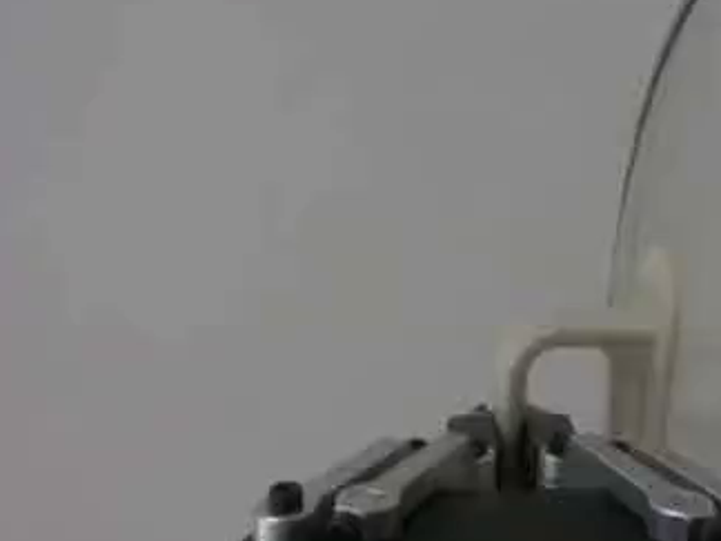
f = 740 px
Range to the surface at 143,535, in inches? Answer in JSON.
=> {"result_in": 25.8}
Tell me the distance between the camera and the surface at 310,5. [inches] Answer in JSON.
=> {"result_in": 20.2}
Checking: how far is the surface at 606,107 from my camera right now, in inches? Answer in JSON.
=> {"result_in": 19.2}
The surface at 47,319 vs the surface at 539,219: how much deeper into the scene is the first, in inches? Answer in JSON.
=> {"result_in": 3.6}
